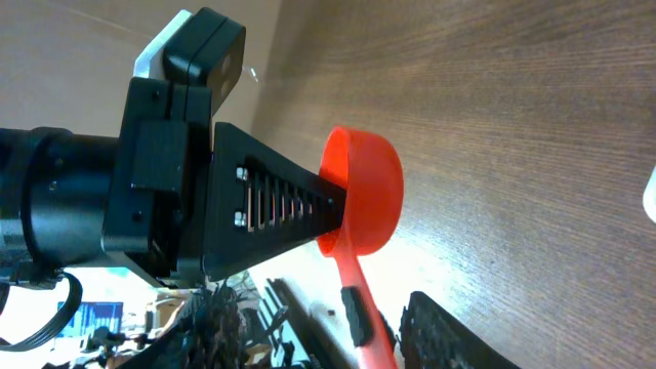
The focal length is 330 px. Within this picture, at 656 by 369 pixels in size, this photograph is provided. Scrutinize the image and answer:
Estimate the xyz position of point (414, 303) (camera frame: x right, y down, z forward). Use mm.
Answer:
(24, 32, 88)

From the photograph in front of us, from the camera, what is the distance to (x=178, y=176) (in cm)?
11.0

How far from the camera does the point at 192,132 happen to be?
4.88 inches

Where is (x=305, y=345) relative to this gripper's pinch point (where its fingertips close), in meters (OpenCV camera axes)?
(-0.021, 0.141, 0.266)

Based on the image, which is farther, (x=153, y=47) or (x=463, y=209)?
(x=463, y=209)

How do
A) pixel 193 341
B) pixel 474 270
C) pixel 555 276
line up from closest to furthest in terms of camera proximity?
1. pixel 193 341
2. pixel 555 276
3. pixel 474 270

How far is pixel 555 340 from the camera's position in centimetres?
17.8

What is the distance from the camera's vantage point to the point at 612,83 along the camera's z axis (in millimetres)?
174

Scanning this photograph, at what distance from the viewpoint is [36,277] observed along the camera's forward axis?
0.410 feet

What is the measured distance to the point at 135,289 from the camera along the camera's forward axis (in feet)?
7.250

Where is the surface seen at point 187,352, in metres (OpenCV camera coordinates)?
(-0.026, 0.031, 0.062)

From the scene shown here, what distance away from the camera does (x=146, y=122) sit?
0.372 ft

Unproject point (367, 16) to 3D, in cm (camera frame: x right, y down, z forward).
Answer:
(5.2, -20.7, 41.0)

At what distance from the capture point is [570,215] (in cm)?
18.2

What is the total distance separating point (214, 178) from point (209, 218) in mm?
17

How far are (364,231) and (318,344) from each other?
0.930 ft

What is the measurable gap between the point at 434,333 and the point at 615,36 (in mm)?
202

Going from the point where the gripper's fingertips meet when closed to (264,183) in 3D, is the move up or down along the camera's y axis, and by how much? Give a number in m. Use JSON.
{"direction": "up", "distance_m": 0.035}

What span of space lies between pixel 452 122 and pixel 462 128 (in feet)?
0.039

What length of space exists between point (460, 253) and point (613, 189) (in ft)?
0.324

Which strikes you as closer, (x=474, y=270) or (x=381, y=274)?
(x=474, y=270)

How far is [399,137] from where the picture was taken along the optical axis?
12.55 inches

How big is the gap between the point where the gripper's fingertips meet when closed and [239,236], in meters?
0.056

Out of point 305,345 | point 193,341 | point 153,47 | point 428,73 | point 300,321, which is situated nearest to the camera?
point 193,341

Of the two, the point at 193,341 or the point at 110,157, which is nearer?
the point at 193,341

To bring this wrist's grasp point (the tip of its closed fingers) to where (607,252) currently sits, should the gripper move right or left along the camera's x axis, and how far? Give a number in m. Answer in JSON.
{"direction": "right", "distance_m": 0.141}

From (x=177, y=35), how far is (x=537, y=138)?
0.211m
